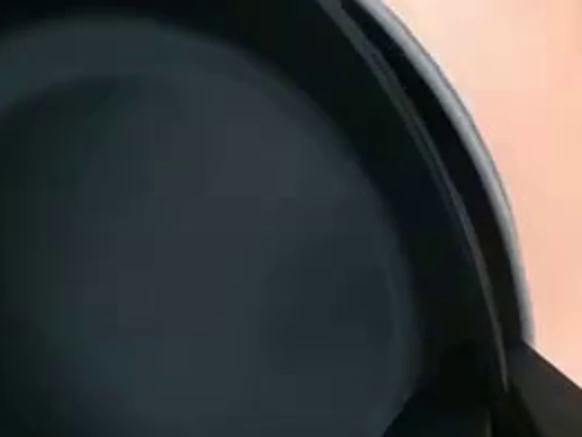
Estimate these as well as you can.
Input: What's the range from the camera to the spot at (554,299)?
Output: 8.6 inches
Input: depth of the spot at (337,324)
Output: 5.6 inches
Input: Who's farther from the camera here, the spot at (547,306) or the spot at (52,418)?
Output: the spot at (547,306)
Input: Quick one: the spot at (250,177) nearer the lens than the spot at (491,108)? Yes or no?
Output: yes
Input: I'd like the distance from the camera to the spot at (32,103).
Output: 6.4 inches
